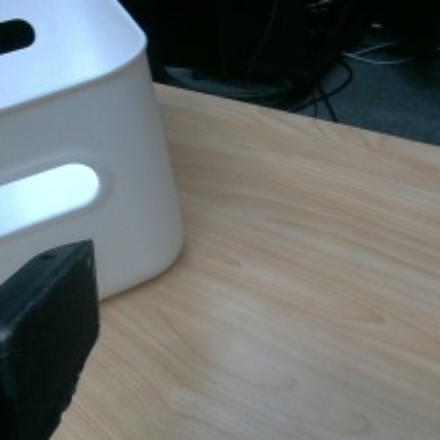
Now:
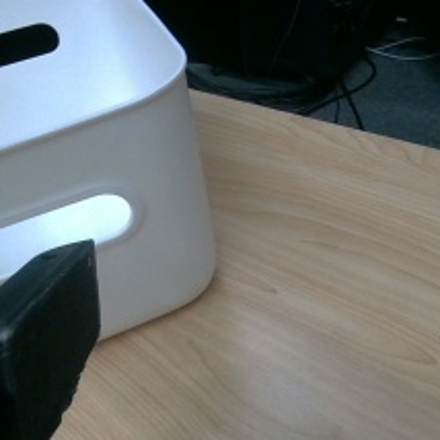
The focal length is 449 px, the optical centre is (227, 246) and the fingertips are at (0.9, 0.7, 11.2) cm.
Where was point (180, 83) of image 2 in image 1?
[141, 61]
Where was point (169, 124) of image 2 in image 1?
[133, 97]
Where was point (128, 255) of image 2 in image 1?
[96, 224]
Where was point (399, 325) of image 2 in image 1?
[352, 290]
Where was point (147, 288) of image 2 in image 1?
[116, 258]
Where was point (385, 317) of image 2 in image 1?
[339, 284]
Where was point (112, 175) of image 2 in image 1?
[79, 145]
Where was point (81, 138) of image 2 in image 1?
[50, 108]
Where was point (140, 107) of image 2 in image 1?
[104, 81]
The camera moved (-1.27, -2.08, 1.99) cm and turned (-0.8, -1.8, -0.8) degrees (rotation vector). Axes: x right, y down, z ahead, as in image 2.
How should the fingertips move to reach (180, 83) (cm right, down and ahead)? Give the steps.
Match in image 1: (141, 61)
Lens distortion: small
Corrected for the turn = (141, 61) rotated by (0.8, 1.8, 0.8) degrees = (158, 54)
Shift in y = 54 - 83 = -29 px
Pixels from centre = 54 - 246 = -192 px
Depth = (focal length · move down - pixels from centre · move ahead) / shift = (449 · (-2.08) - (-192) · 1.99) / (-29) = (-933.92 - (-382.08)) / (-29) = -551.84 / (-29) = 19.0 cm
Right of the camera = (x - centre x) · depth / focal length = (180 - 227) · 19.0 / 449 = -2.0 cm
Down from the camera = (y - centre y) · depth / focal length = (83 - 246) · 19.0 / 449 = -6.9 cm
From the fingertips = (right, down, depth) - fingertips = (-2.0, -6.9, 19.0) - (0.9, 0.7, 11.2) = (-2.9, -7.6, 7.8) cm
Between the fingers? no
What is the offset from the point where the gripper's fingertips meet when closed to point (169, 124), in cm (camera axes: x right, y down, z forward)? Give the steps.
Match in image 1: (133, 97)
Lens distortion: small
Corrected for the turn = (133, 97) rotated by (0.8, 1.8, 0.8) degrees = (149, 90)
Shift in y = 90 - 124 = -34 px
Pixels from centre = 90 - 246 = -156 px
Depth = (focal length · move down - pixels from centre · move ahead) / shift = (449 · (-2.08) - (-156) · 1.99) / (-34) = (-933.92 - (-310.44)) / (-34) = -623.48 / (-34) = 18.3 cm
Right of the camera = (x - centre x) · depth / focal length = (169 - 227) · 18.3 / 449 = -2.4 cm
Down from the camera = (y - centre y) · depth / focal length = (124 - 246) · 18.3 / 449 = -5.0 cm
From the fingertips = (right, down, depth) - fingertips = (-2.4, -5.0, 18.3) - (0.9, 0.7, 11.2) = (-3.3, -5.7, 7.1) cm
Between the fingers? no
